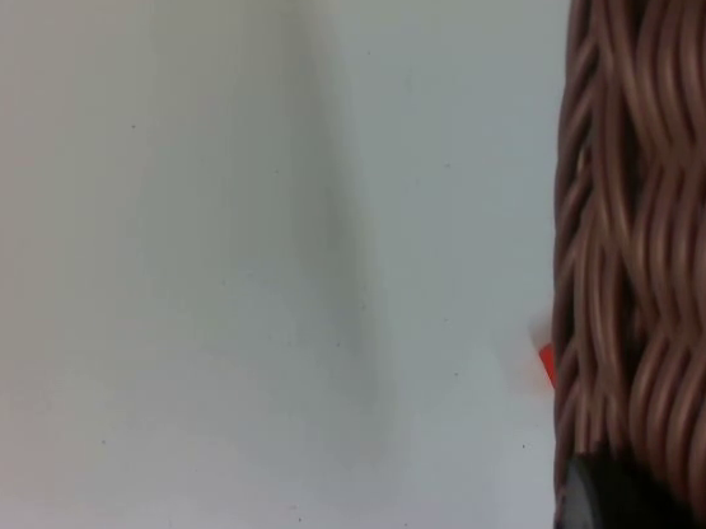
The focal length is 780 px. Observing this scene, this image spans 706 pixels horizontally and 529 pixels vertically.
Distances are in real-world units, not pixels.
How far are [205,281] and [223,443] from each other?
71 mm

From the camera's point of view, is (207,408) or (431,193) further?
(431,193)

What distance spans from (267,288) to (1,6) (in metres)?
0.158

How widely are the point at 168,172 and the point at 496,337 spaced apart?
193 mm

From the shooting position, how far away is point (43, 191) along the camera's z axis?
0.316 metres

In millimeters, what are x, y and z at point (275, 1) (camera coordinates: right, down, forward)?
(-37, -126, 381)

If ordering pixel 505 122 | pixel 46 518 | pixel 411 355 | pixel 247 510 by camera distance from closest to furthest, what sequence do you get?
pixel 46 518
pixel 247 510
pixel 411 355
pixel 505 122

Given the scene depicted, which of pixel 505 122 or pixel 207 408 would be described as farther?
pixel 505 122

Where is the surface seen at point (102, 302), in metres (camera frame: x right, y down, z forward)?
(-0.103, 0.015, 0.320)

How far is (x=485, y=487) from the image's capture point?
0.402m

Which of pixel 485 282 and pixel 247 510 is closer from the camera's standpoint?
pixel 247 510

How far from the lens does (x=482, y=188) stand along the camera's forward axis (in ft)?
1.410

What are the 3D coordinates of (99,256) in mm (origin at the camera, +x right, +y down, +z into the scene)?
(-104, -3, 323)

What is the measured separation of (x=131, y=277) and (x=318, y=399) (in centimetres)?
10.2

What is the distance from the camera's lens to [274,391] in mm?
351

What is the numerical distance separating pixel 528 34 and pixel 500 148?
0.245 ft

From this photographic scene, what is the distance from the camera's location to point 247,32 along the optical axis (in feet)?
1.218

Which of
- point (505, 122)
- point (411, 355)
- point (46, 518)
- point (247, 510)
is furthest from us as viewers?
point (505, 122)

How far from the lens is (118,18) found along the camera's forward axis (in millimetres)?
342

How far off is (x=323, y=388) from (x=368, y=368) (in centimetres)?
2.6

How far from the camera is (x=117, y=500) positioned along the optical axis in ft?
1.022

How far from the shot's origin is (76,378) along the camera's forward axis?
31.1 cm

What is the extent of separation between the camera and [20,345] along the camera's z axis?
0.993ft
